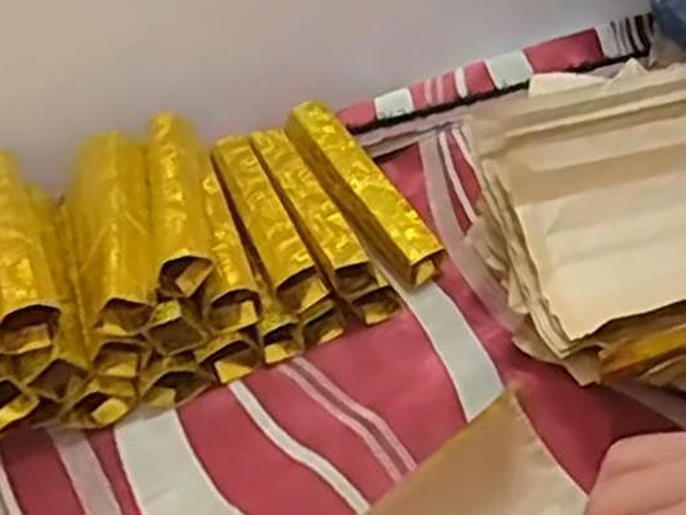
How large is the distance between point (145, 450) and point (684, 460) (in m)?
0.241

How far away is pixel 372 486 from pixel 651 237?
15.9 cm

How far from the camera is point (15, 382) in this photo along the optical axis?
0.437m

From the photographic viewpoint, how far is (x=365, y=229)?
0.490 m

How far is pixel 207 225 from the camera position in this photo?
18.37 inches

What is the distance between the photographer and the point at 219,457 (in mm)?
427

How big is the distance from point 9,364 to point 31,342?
0.037 ft

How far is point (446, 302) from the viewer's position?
457 mm

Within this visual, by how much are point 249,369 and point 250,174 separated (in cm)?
10.3

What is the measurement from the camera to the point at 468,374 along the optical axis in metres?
0.418

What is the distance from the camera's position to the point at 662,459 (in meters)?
0.297

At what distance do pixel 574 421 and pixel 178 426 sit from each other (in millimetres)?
174

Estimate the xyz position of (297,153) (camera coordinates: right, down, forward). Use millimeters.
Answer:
(-22, -57, 515)

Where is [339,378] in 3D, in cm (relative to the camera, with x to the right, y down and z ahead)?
(0.2, 5.4, 44.9)

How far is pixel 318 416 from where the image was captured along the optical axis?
42.5 centimetres

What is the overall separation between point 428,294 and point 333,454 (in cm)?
9.7

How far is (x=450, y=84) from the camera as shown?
1.860 ft

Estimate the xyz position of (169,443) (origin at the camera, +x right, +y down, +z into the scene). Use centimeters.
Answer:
(-6.8, 7.7, 44.0)
